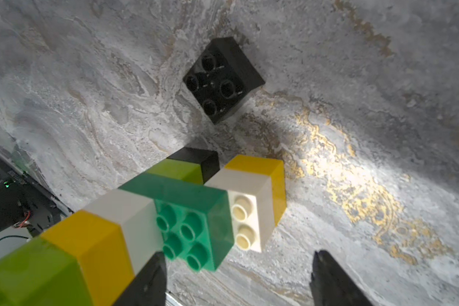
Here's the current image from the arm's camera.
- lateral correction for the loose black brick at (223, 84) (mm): 11 left
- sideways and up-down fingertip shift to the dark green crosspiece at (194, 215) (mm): 23 left and 4 up
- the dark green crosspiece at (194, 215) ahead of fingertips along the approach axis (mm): 20
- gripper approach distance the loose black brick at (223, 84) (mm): 60
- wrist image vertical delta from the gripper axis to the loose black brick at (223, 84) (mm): 48 up
